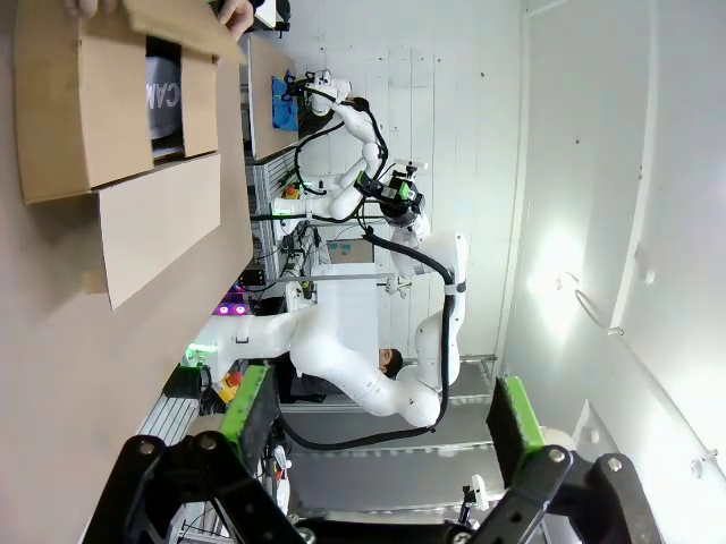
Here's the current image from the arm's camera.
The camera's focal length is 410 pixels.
Q1. How far is the spot at [129, 495] from me, looking through this camera? Reply in plain English.
A1. The spot at [129, 495] lies at roughly 8 cm from the camera.

Q2. Is the spot at [78, 297] nearer the camera than the spot at [613, 516], or is it the reverse? Reply in plain English.
A2. Between the spot at [78, 297] and the spot at [613, 516], the one that comes first in depth is the spot at [613, 516].

Q3. Give me the depth of the spot at [530, 26]. Reply in plain English.
A3. Relative to the camera, the spot at [530, 26] sits at a depth of 292 cm.

Q4. Calculate the distance from the spot at [613, 516] to the spot at [530, 26]. Reply in plain English.
A4. The spot at [613, 516] and the spot at [530, 26] sit about 389 cm from each other.

